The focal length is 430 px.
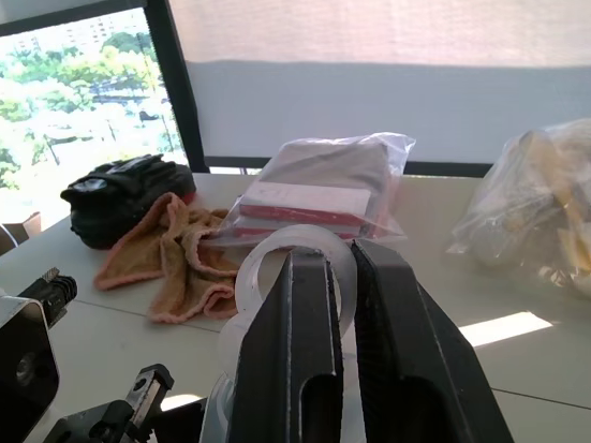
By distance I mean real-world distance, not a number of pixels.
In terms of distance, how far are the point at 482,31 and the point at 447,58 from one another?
72mm

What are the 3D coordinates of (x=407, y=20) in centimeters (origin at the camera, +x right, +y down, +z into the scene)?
(21.3, -38.4, 82.7)

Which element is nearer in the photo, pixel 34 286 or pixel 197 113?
pixel 34 286

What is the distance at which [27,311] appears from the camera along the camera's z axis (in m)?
0.13

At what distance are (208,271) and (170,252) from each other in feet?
0.24

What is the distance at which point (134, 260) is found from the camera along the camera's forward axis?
550 mm

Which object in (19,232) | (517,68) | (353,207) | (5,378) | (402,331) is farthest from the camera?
(19,232)

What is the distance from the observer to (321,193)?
56.3cm

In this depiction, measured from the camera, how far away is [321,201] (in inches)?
21.41

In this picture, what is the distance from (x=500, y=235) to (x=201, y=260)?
1.123ft

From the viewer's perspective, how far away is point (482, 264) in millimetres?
473

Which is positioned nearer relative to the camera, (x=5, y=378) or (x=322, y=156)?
(x=5, y=378)

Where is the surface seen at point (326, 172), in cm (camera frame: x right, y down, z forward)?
(4.4, -7.0, 60.6)

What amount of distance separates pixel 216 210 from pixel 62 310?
1.509 feet

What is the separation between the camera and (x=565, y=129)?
1.783ft

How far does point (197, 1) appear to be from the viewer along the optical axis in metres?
0.97

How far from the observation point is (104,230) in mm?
592
